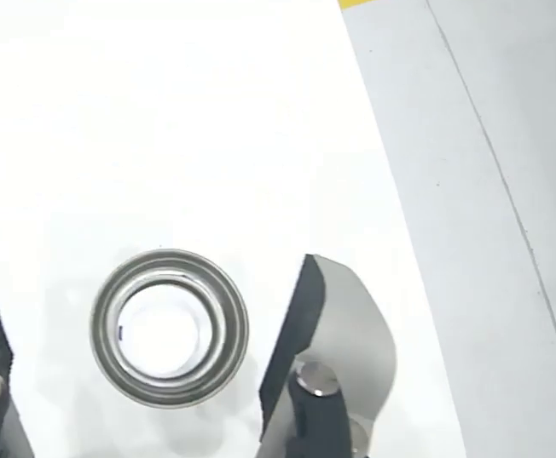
[request] I want to know how far the point at x=94, y=118 is from the camera.
[reply] ~7.9 inches
[request] distance camera the point at x=516, y=103
[reply] ~39.8 inches
[request] depth check: the point at x=256, y=345 beyond the point at x=361, y=13?
[reply] nope
[request] If I'm looking through this camera, how far away is the point at x=51, y=151?
[reply] ~7.6 inches
[request] Taking depth into account, what's the distance between the point at x=51, y=175 and the point at x=396, y=199?
[reply] ~6.8 inches
[request] How far away from the viewer does the point at x=396, y=199 sit?
[reply] ~8.8 inches
[request] Would you say the point at x=51, y=175 sits under 13 inches away from the camera?
[reply] yep
